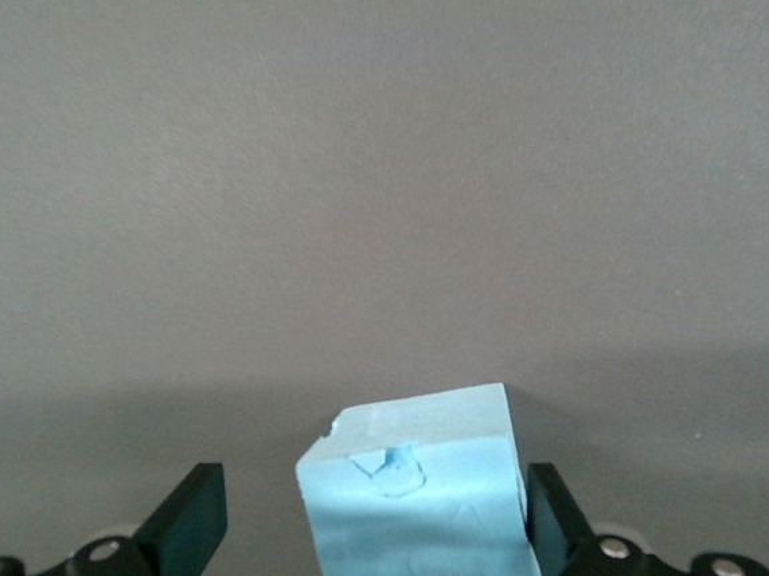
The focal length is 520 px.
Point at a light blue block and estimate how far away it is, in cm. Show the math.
Location: (413, 490)
Endpoints: (314, 532), (523, 495)
Apparent size = sqrt((523 - 314)**2 + (532 - 495)**2) = 212 px
Actual size ~ 5.9 cm
Distance = focal length * actual size / apparent size = 520 * 5.9 / 212 = 14.5 cm
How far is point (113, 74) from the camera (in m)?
0.202
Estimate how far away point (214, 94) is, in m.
0.198
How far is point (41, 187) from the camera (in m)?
0.210
